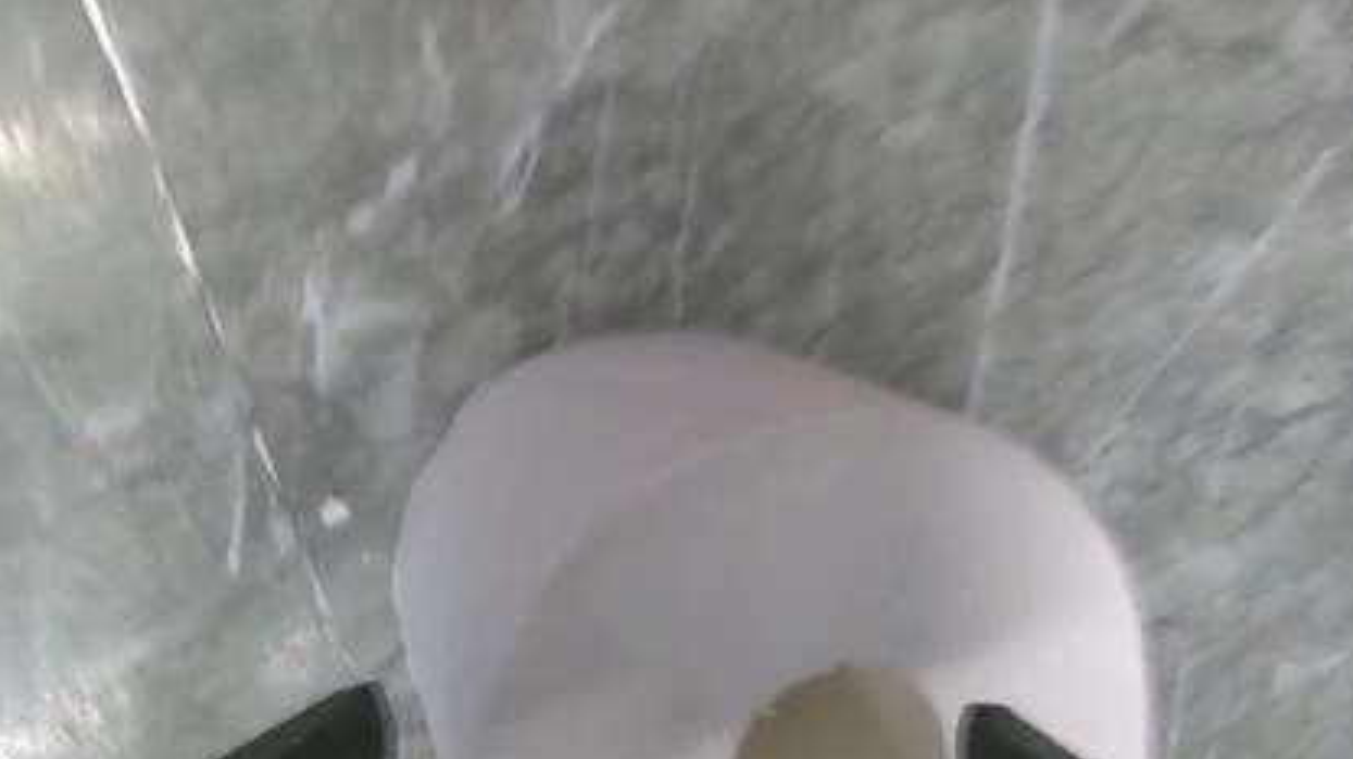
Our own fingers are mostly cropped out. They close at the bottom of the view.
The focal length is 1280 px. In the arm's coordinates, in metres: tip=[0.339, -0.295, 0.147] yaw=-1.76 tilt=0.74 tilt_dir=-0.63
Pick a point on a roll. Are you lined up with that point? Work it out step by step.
Roll: at (712, 581)
Going straight down, the gripper lands at: (618, 671)
Gap right in the picture ≈ 0.012 m
Gap up in the picture ≈ 0.010 m
Picture right, in the arm's axes = (cos(yaw), sin(yaw)) = (cos(-1.76), sin(-1.76)) = (-0.188, -0.982)
Picture up, in the arm's axes = (-sin(yaw), cos(yaw)) = (0.982, -0.188)
Move = gap right × picture right + gap up × picture up = 0.012 × (-0.188, -0.982) + 0.010 × (0.982, -0.188) = (0.008, -0.014) m
New position = tip + move = (0.339, -0.295) + (0.008, -0.014) = (0.347, -0.309) m
Length of the move = √(0.008² + (-0.014)²) = 0.016 m
Lined up (within 0.02 m)? 0.016 < 0.02, so yes
